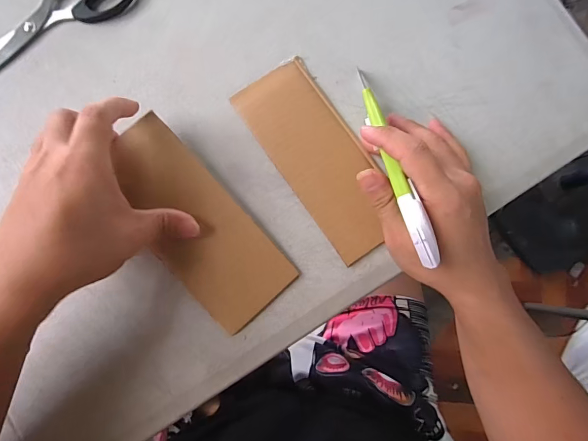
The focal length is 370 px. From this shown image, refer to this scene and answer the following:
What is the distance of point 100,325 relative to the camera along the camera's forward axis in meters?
0.293

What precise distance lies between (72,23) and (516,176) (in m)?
0.422

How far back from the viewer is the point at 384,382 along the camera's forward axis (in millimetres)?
462

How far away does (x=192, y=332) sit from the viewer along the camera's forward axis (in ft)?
0.966

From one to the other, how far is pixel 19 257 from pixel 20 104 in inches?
7.17

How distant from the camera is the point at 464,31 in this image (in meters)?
0.351

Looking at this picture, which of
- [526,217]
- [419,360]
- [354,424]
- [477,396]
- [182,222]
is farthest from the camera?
[526,217]

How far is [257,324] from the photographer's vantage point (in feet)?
0.991

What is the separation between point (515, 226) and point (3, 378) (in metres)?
1.208

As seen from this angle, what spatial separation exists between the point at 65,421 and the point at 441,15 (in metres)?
0.477

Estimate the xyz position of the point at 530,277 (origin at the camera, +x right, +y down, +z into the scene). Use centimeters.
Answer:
(71.1, 16.9, 111.0)

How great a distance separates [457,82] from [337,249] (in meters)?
0.196

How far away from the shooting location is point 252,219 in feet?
0.995

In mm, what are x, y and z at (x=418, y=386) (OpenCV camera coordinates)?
(159, 212, 472)

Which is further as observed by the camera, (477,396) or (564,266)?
(564,266)

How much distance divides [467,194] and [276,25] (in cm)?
23.4

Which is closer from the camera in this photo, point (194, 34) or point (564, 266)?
point (194, 34)

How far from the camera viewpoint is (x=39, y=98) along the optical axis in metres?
0.315

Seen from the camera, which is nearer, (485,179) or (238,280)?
(238,280)

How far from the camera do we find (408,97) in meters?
0.340

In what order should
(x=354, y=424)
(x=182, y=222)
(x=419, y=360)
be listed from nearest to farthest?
(x=182, y=222) < (x=354, y=424) < (x=419, y=360)

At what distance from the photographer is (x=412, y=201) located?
0.824 ft

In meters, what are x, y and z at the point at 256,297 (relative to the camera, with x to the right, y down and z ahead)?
(-0.031, 0.063, 0.303)
